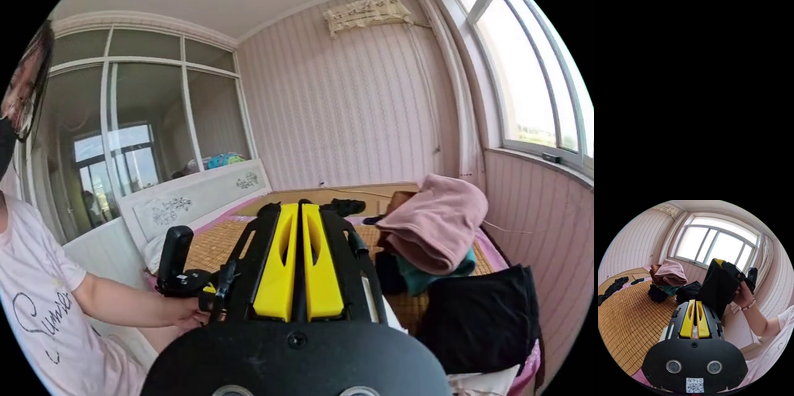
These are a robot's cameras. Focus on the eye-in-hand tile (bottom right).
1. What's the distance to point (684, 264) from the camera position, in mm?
1618 mm
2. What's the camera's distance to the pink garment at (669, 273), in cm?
42.3 cm
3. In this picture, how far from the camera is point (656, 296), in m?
0.525 m
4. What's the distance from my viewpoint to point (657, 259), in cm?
160.6 cm
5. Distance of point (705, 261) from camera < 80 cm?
no
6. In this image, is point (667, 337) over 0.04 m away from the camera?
yes
